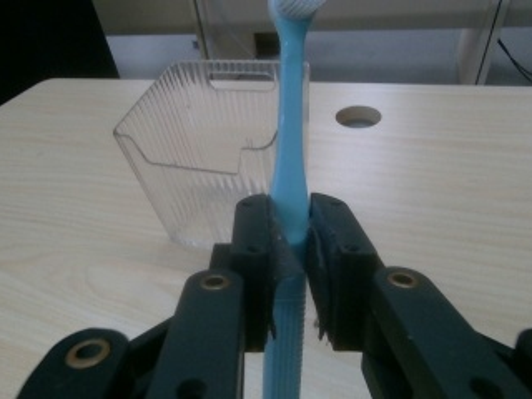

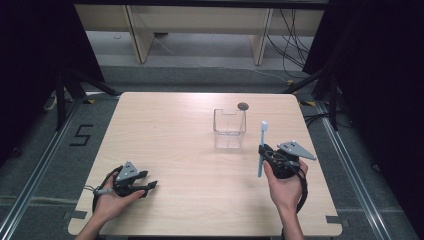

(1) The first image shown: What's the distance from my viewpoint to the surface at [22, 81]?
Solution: 127.7 cm
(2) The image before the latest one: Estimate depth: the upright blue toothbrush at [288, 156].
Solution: 10.0 cm
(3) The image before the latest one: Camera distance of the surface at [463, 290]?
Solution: 23.9 cm
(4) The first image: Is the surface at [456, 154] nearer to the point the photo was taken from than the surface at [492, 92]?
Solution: yes
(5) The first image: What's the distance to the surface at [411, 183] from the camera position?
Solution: 31.7 cm
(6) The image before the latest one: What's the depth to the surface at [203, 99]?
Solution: 29.6 cm
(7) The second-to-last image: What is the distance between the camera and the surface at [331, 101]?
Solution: 43.4 cm
